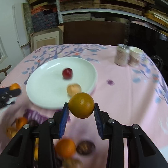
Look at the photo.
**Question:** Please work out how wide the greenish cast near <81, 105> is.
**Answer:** 3.5 cm.

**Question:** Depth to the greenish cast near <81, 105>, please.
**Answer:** 10.4 cm.

